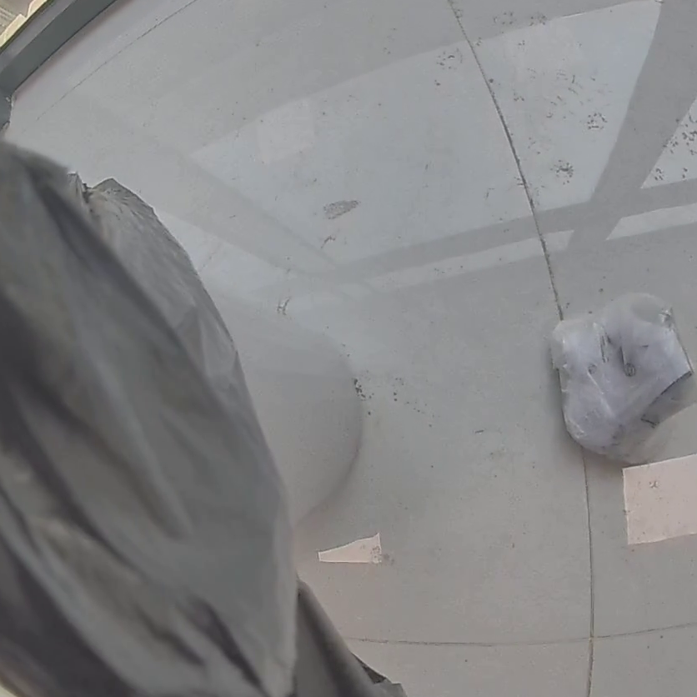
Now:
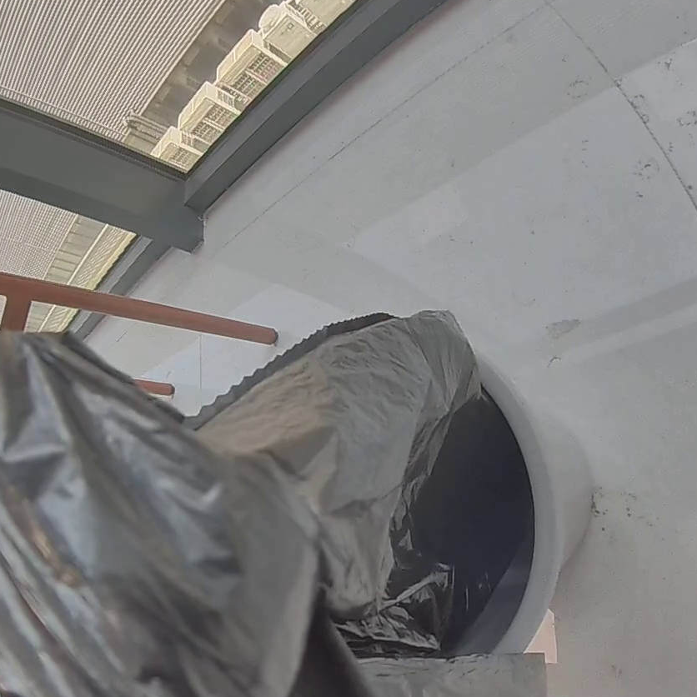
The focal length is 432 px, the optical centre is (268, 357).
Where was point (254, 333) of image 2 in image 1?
hidden
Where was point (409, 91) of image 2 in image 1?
out of view
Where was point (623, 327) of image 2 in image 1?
[403, 212]
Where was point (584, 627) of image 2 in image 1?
[355, 515]
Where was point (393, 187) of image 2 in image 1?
[198, 67]
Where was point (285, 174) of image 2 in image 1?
[100, 54]
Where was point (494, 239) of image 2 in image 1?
[287, 121]
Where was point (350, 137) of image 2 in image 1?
[168, 17]
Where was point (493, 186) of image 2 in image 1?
[295, 69]
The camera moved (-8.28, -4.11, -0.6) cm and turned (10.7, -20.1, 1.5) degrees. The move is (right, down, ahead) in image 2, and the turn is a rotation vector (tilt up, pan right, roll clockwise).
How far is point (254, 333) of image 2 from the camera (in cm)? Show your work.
Match in image 1: hidden, so can't triangulate
Estimated depth ≈ 67.5 cm
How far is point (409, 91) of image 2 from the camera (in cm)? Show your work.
Match in image 1: out of view, so can't triangulate
Estimated depth ≈ 55.5 cm
